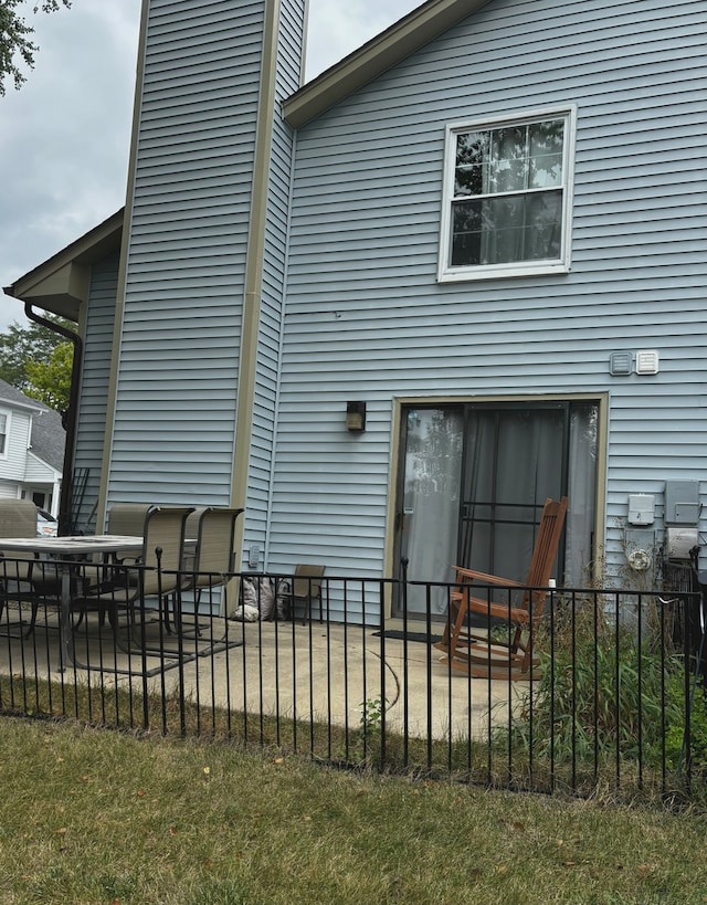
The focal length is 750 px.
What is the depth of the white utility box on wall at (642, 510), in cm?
576.6
